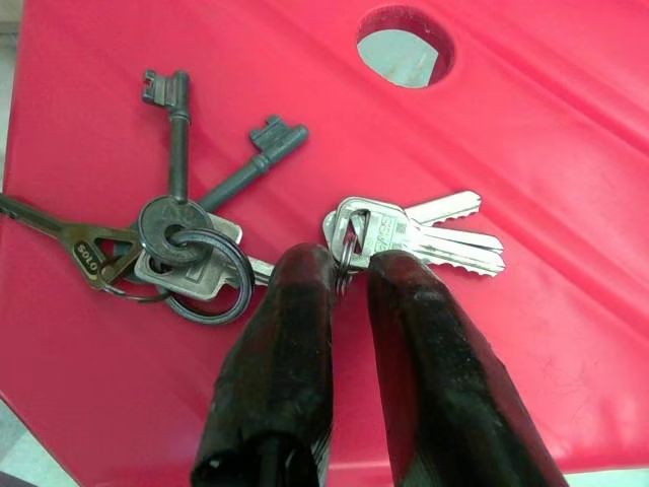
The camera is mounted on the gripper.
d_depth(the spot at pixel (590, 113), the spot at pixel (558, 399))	2.5 centimetres.
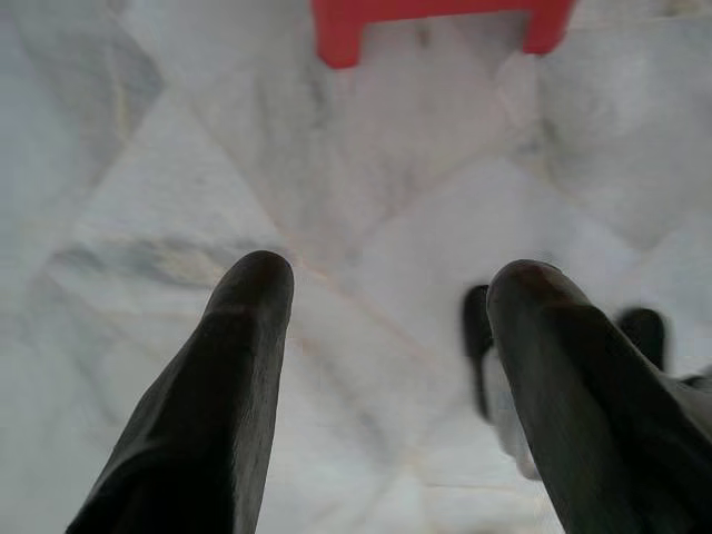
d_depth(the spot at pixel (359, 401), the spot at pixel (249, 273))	56.9 centimetres.
